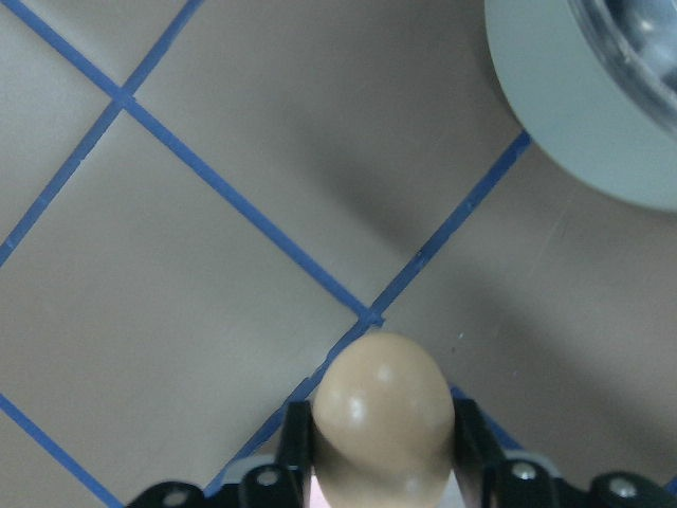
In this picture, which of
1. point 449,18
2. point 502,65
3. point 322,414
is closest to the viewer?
point 322,414

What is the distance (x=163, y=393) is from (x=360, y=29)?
0.296 m

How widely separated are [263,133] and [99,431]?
0.833ft

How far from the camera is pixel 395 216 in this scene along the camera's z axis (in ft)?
1.119

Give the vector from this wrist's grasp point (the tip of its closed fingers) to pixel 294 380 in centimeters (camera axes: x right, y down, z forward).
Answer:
(-4.6, 3.3, 19.5)

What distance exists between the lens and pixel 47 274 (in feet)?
1.194

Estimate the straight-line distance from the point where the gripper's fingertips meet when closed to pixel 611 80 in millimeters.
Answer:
174

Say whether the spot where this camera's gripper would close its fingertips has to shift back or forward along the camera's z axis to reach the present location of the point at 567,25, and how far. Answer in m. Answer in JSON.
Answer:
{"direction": "forward", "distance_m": 0.051}

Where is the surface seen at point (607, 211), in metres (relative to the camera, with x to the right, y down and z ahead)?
(0.179, -0.030, 0.329)

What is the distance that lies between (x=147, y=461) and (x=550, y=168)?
0.359 metres

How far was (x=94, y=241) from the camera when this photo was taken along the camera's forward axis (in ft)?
1.179

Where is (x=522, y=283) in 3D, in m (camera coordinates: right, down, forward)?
(0.124, 0.019, 0.337)

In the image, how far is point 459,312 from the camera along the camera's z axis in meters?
0.342

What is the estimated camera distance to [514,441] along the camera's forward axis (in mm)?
345

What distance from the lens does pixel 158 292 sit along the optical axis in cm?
35.8

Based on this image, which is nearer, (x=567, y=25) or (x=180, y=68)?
(x=567, y=25)

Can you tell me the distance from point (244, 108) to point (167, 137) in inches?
2.34

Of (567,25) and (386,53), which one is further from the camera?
(386,53)

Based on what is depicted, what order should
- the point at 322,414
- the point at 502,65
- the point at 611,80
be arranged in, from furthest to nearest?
1. the point at 502,65
2. the point at 611,80
3. the point at 322,414

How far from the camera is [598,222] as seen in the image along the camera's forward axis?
330 millimetres

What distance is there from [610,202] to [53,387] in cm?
42.3

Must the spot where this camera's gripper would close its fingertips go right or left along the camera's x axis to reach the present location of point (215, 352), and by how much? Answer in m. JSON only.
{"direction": "left", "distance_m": 0.104}

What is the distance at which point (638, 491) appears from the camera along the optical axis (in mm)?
101

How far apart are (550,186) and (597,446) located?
18.3 centimetres

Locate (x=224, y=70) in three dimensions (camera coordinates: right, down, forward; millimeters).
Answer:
(-82, -130, 344)

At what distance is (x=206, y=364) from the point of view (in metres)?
0.359

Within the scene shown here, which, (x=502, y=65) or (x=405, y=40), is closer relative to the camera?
(x=502, y=65)
